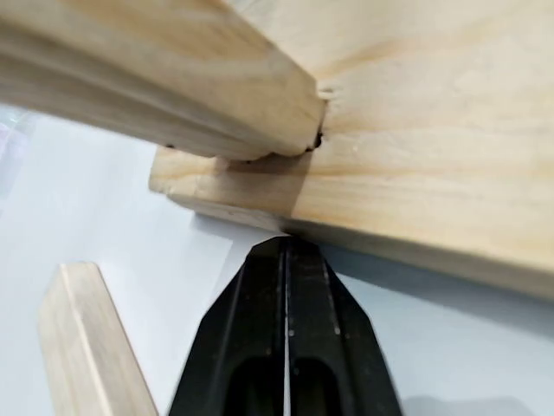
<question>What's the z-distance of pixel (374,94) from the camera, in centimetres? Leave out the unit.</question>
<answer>6.1</answer>
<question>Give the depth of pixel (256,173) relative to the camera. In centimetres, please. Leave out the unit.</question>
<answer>7.8</answer>
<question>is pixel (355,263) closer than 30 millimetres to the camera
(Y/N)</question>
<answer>N.</answer>
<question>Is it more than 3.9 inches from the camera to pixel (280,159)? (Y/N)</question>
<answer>N.</answer>
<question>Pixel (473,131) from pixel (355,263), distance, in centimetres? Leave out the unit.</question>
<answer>4.2</answer>
